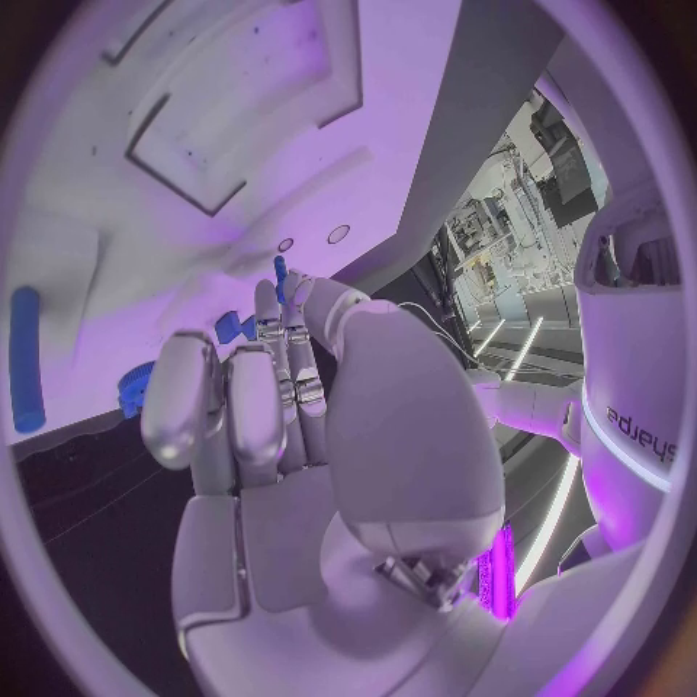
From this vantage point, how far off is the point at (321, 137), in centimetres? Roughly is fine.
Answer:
7 cm
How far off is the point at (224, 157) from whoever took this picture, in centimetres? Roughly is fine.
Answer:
4 cm
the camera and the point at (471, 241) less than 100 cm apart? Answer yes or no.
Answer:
no
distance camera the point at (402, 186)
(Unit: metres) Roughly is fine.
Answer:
0.15 m
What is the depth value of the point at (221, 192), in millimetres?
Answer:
54 mm
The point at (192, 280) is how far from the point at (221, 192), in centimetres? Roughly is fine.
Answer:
7 cm
